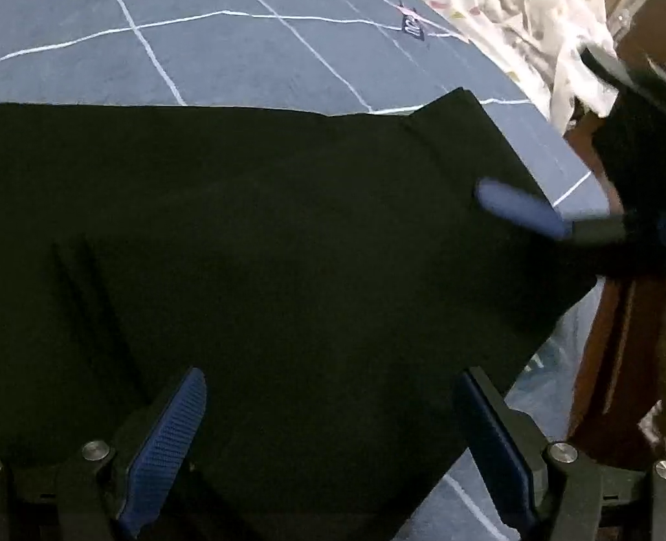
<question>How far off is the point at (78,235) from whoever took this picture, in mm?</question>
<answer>116mm</answer>
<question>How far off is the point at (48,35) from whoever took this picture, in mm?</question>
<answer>167mm</answer>
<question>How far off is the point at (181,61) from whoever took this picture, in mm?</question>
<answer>203mm</answer>
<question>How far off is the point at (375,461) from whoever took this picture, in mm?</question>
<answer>128mm</answer>
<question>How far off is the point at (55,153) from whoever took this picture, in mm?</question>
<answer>124mm</answer>
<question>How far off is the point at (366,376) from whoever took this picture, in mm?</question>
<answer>144mm</answer>
